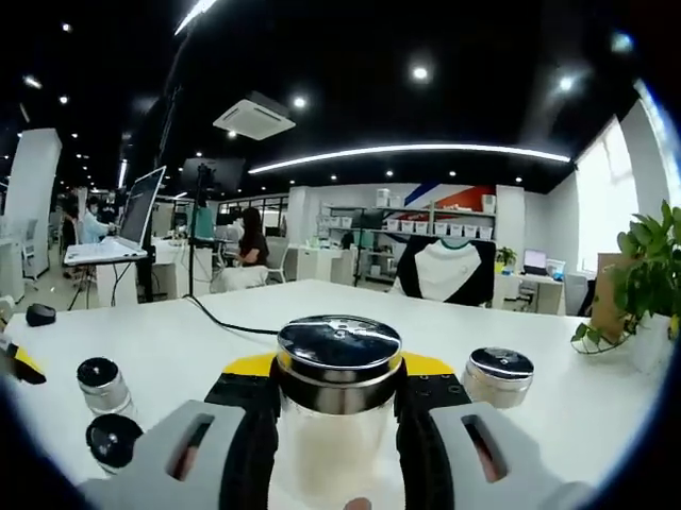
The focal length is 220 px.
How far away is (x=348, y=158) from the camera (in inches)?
189.00

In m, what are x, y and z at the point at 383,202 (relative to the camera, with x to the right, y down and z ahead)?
(1.037, -1.226, 5.041)

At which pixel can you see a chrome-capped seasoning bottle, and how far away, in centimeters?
(338,345), 9.1 centimeters

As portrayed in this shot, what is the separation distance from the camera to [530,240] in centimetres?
340.5

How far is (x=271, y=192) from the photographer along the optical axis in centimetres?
557.3

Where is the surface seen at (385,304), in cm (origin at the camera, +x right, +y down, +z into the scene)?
(15.1, 15.9, 70.1)

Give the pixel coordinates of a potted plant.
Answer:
(638,287)

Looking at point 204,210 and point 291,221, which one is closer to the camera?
point 204,210

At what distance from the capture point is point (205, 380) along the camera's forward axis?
21.9 centimetres

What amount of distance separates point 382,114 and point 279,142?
214.8 centimetres

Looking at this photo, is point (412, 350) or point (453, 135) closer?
point (412, 350)

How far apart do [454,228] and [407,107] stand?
102.63 inches

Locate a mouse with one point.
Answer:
[40, 315]

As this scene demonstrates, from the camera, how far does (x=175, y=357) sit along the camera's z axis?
0.244m

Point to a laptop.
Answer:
(138, 215)

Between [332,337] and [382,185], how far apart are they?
577.5 cm

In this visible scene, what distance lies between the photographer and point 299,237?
17.886 feet

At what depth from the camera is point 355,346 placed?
9.0cm

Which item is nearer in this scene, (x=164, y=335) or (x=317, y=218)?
(x=164, y=335)

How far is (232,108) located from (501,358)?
3.170m

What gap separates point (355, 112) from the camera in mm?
2826
